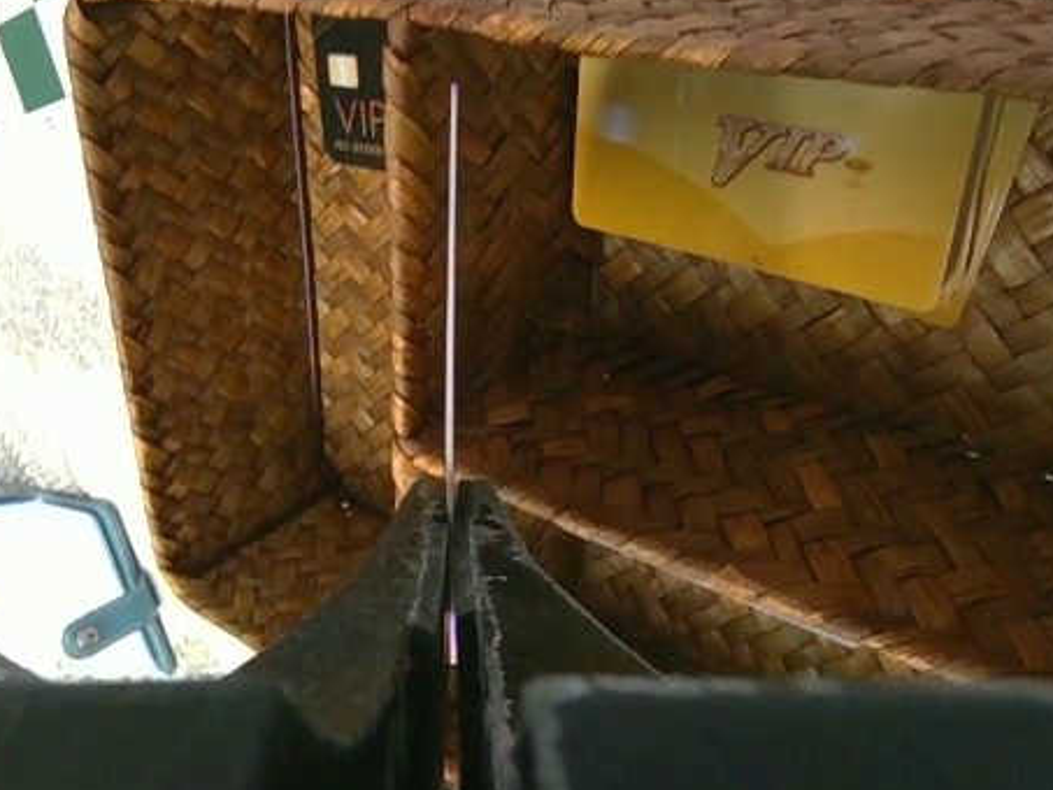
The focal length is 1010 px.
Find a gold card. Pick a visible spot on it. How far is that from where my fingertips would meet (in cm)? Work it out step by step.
Where the fingertips would meet: at (455, 491), depth ≈ 14.9 cm
Gold card: at (803, 180), depth ≈ 20.4 cm
Ahead = object depth − fingertip depth = 20.4 − 14.9 = 5.5 cm
Right of the fingertips ≈ 7.0 cm
Down from the fingertips ≈ -5.6 cm
Straight-line distance = √(ahead² + right² + down²) = √(5.5² + 7.0² + (-5.6)²) = 10.5 cm
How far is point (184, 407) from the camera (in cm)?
30.8
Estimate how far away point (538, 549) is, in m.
0.30
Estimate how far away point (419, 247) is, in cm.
20.4
